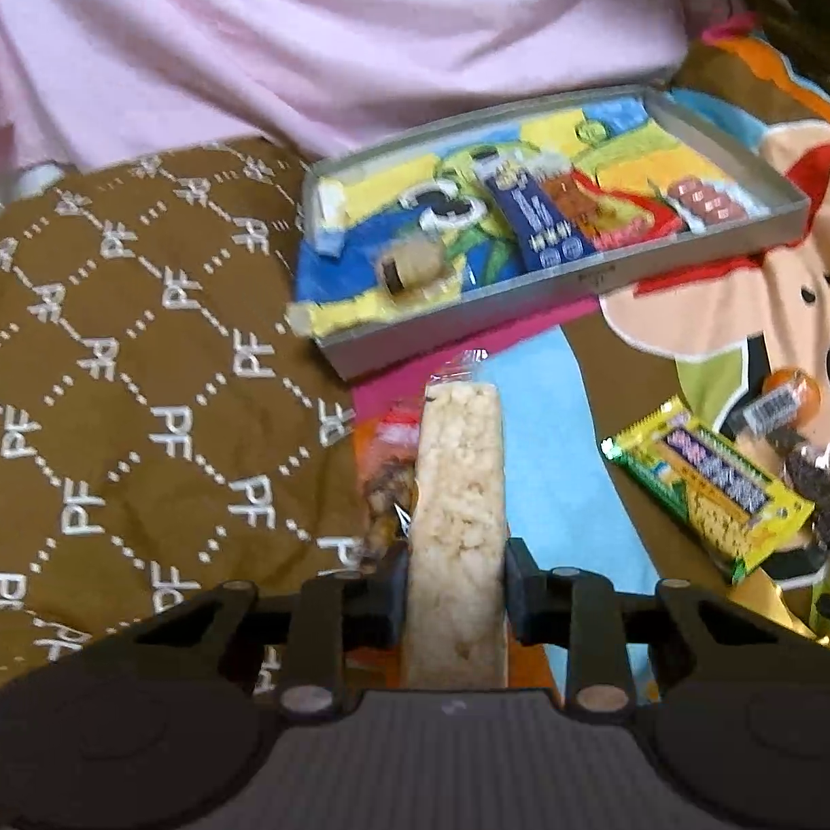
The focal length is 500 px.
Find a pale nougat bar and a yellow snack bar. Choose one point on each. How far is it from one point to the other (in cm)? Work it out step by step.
Pale nougat bar: at (457, 641), depth: about 12.0 cm
Yellow snack bar: at (740, 509), depth: about 20.4 cm
Difference in the image plane: about 13.2 cm
Depth difference = 20.4 - 12.0 = 8.4 cm
Straight-line distance = sqrt(difference in the image plane^2 + depth difference^2) = sqrt(13.2^2 + 8.4^2) = 15.6 cm
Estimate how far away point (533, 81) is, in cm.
41.8
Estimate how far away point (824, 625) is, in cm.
16.4
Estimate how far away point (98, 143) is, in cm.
34.0
